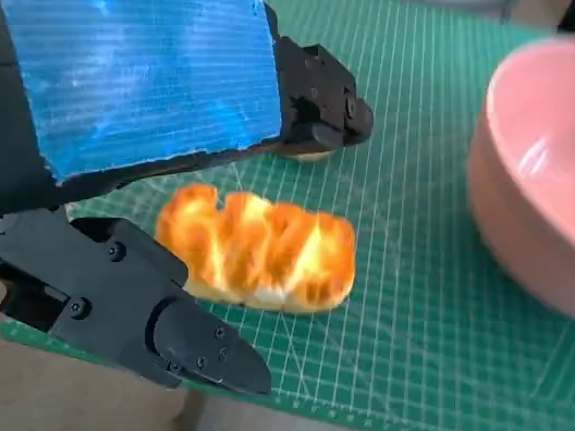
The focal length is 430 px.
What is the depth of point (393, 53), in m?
0.39
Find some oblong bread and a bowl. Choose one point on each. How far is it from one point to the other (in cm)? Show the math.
Oblong bread: pixel (255, 247), depth ≈ 20.6 cm
Bowl: pixel (565, 172), depth ≈ 31.3 cm
Offset in the image plane ≈ 22.6 cm
Depth offset = 31.3 − 20.6 = 10.7 cm
Distance = √(offset in the image plane² + depth offset²) = √(22.6² + 10.7²) = 25.0 cm
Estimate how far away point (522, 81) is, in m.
0.28
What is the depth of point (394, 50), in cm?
39.3
